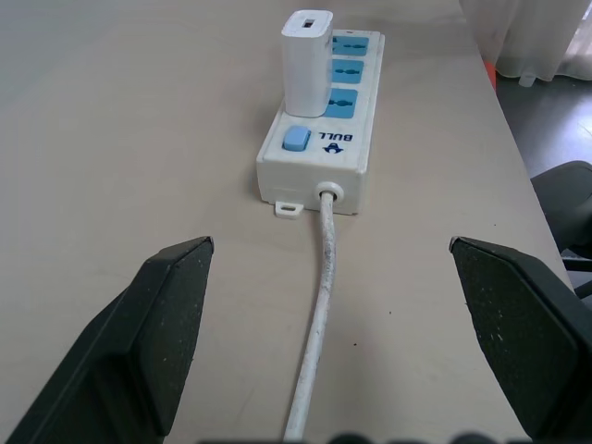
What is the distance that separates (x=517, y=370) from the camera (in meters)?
0.073

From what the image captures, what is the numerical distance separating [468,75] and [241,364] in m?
0.296

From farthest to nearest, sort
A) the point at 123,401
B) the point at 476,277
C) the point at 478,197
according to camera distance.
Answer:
the point at 478,197 > the point at 476,277 > the point at 123,401

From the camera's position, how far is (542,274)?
0.071 m

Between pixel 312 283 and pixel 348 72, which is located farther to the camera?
pixel 348 72

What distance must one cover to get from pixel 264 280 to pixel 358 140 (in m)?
0.088

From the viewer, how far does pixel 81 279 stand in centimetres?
18.2

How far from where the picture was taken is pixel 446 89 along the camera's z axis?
11.57 inches

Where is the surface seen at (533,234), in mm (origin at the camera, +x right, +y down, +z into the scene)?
(131, 6, 199)

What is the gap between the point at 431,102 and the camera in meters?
0.282

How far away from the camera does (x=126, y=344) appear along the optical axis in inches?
2.26

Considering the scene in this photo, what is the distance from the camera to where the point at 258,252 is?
0.191 m

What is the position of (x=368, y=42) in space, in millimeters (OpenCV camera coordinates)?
(53, -132, 264)

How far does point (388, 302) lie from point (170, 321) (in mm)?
121

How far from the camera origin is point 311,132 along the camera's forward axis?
19.8cm

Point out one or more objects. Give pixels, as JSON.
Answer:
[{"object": "thin white cord", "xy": [319, 314]}]

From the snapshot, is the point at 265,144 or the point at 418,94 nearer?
the point at 265,144

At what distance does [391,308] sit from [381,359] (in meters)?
0.025
